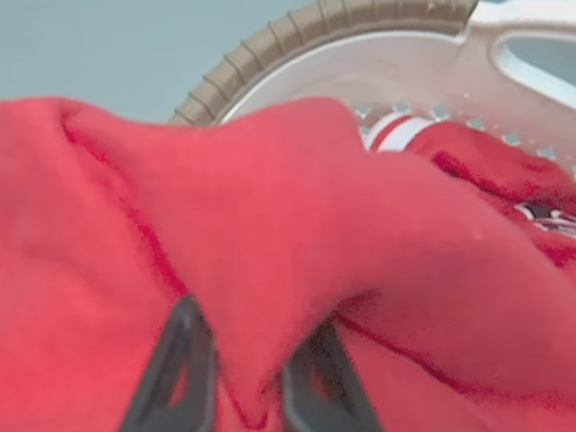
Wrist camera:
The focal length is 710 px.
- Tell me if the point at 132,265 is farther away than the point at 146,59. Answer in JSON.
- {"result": false}
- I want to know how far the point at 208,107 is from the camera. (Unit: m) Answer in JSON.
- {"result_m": 0.201}
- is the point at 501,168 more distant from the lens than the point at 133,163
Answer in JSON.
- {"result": true}
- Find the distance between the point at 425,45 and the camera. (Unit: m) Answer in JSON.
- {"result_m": 0.211}
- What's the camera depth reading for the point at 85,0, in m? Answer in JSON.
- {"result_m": 0.405}
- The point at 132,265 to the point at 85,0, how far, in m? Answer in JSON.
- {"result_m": 0.339}
